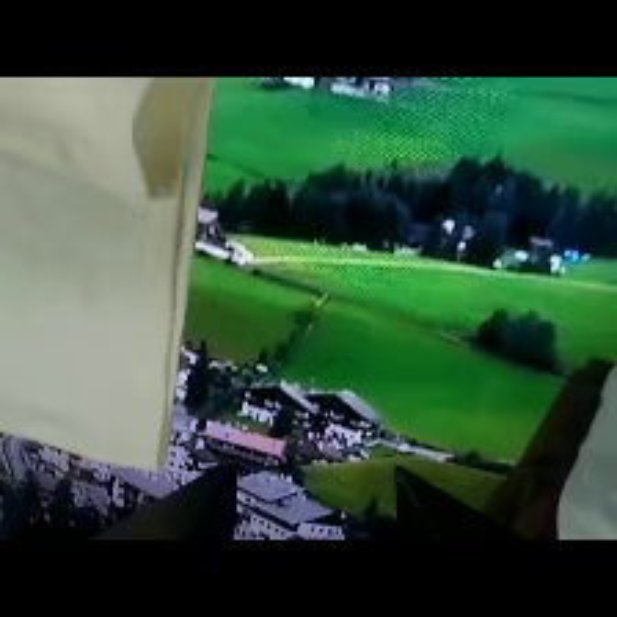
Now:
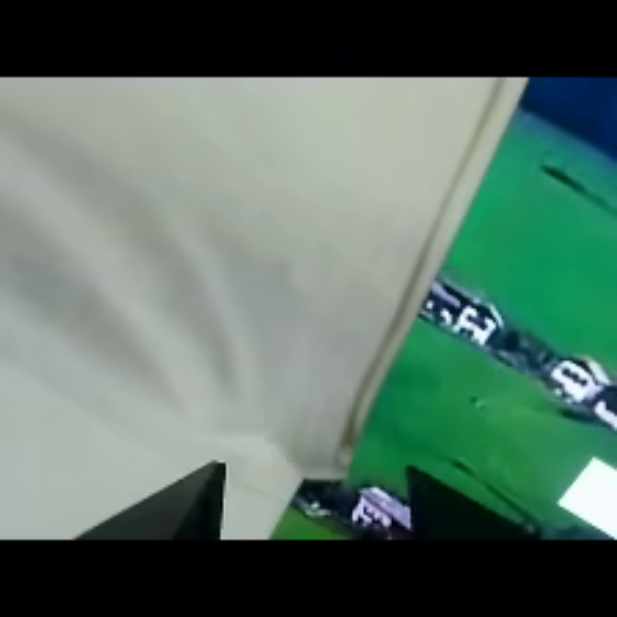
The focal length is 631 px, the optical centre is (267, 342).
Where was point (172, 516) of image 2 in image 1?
on the gripper
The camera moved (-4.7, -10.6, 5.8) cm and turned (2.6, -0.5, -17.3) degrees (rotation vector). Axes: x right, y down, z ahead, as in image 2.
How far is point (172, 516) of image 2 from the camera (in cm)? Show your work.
Match in image 1: it moves with the camera, so can't triangulate
Depth ≈ 12.5 cm
